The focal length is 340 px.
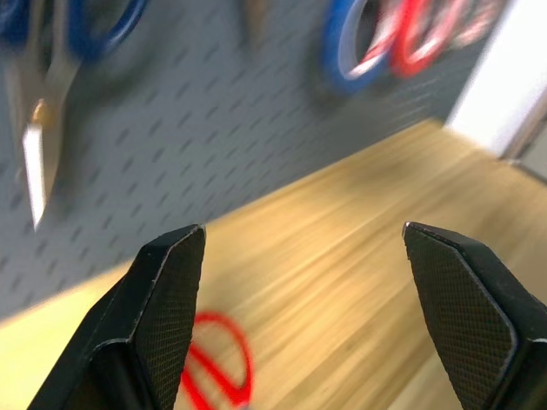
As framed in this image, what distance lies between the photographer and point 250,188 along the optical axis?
1.355 feet

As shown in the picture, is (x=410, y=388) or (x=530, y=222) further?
(x=530, y=222)

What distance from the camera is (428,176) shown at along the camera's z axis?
1.632 feet

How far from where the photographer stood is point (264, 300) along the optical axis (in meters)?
0.32

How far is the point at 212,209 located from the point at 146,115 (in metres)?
0.15

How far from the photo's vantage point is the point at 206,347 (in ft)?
0.94

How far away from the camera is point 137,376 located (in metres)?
0.06

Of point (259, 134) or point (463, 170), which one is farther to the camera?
point (463, 170)

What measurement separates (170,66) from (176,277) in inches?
8.23

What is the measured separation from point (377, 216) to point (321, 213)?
7.2cm

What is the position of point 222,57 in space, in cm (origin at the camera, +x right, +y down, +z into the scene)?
(-4.0, -11.6, 26.7)

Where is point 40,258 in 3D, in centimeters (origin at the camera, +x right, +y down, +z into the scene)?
(-19.2, 4.4, 27.8)

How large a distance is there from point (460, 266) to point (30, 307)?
1.123ft

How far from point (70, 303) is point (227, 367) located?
150 millimetres

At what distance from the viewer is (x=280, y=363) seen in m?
0.28

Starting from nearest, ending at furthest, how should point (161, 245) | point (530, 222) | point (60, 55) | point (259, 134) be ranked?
point (161, 245) < point (60, 55) < point (259, 134) < point (530, 222)

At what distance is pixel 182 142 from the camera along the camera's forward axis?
0.978 ft

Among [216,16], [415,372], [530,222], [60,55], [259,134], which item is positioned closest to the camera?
[60,55]

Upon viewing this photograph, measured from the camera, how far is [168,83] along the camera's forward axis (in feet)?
0.83

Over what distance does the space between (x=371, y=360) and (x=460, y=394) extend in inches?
9.54

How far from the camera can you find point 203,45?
0.25 m

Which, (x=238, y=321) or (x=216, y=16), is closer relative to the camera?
(x=216, y=16)

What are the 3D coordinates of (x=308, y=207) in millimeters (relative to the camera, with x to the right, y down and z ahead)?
(43, 2, 419)
